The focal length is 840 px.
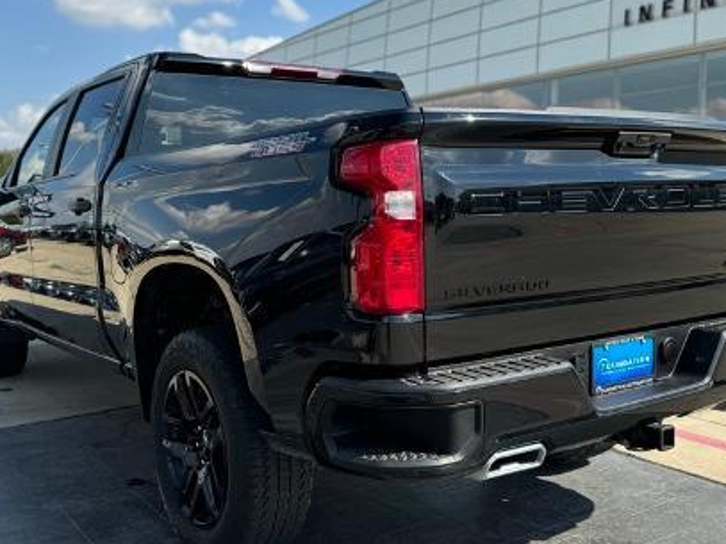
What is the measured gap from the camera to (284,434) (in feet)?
8.68

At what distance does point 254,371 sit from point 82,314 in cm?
188

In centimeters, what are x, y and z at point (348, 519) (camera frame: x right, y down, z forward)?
(-6, 106, 360)

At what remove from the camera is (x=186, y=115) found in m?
4.00

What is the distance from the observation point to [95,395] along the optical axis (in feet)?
18.9

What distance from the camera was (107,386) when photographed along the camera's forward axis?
602 centimetres

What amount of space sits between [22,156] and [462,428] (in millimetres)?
4428

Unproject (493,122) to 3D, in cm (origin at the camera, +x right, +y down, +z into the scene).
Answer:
(39, -45, 250)

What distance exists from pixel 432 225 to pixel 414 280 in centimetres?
17

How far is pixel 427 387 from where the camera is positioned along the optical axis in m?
2.31

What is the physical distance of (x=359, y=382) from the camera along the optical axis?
237cm

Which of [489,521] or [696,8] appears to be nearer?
[489,521]

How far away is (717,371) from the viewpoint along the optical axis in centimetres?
308

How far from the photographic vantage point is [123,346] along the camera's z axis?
3.78m

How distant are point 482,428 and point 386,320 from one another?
41 centimetres

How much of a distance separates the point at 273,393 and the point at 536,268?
3.00 ft

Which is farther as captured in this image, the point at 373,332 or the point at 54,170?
the point at 54,170

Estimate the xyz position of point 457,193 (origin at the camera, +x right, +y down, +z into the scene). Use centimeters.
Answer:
(28, -23, 244)

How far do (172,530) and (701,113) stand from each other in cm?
2826

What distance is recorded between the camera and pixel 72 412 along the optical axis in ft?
17.4

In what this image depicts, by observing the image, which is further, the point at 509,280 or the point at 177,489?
the point at 177,489

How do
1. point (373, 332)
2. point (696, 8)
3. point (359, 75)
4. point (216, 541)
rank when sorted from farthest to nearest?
1. point (696, 8)
2. point (359, 75)
3. point (216, 541)
4. point (373, 332)

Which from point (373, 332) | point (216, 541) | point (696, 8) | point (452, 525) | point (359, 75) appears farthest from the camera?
point (696, 8)
